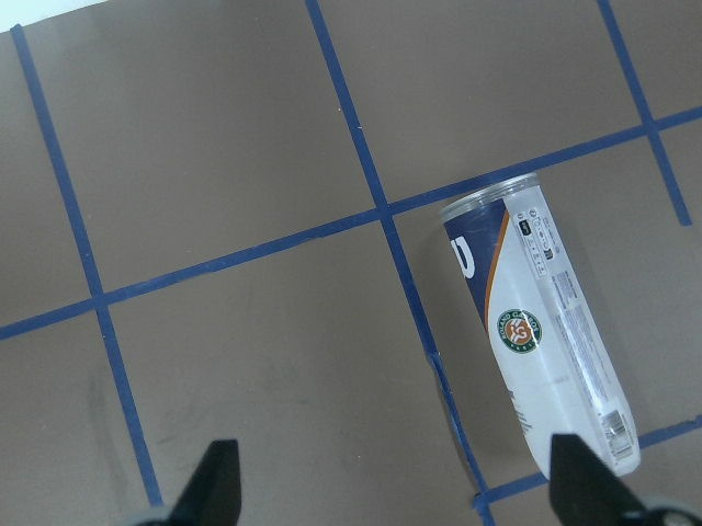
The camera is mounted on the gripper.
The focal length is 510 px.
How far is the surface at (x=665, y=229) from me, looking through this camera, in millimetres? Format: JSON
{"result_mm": 416}
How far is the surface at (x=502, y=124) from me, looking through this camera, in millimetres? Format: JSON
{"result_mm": 419}
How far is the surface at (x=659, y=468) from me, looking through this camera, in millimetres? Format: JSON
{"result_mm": 403}
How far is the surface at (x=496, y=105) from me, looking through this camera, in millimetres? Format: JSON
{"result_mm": 420}
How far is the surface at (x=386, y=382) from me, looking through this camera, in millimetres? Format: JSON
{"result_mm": 402}
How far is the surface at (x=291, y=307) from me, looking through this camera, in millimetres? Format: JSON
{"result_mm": 404}
